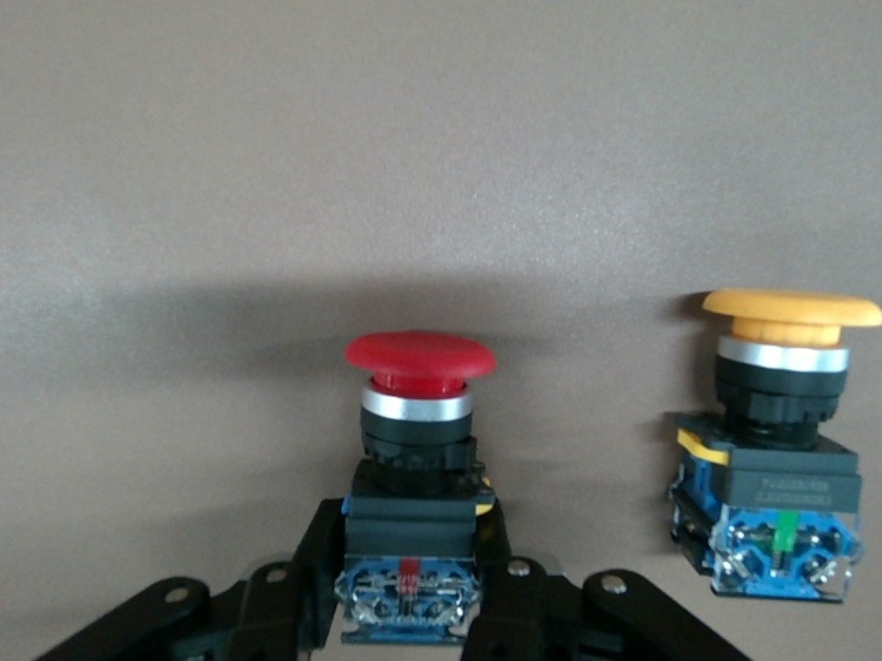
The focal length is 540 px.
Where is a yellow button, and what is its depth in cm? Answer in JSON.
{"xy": [782, 317], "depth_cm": 12.7}
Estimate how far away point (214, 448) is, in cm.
16.0
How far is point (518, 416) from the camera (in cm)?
15.8
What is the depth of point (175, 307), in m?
0.156
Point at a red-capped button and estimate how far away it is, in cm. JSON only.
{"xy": [415, 364], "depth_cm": 12.9}
